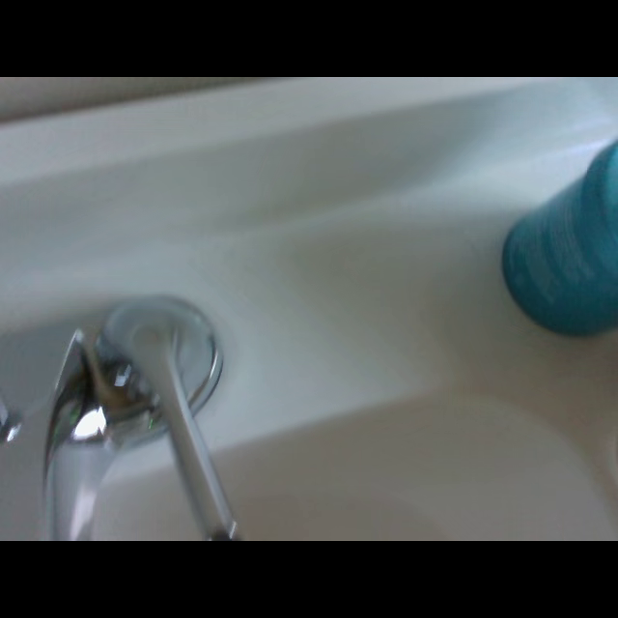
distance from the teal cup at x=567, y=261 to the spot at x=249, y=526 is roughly 14.0 centimeters
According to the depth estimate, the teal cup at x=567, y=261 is 20.0 centimeters from the camera.
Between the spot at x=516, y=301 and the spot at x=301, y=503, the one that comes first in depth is the spot at x=301, y=503.
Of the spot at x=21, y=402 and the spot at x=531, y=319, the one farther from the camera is the spot at x=531, y=319.
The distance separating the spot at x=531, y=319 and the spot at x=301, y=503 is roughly 11.5 centimeters.
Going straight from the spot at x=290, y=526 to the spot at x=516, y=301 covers 12.2 centimeters.
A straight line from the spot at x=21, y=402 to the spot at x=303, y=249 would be 10.7 centimeters long.
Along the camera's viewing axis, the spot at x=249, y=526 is 19.3 centimeters out.
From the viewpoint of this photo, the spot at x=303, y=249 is 21.8 centimeters away.
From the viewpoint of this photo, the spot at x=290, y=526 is 19.5 centimeters away.
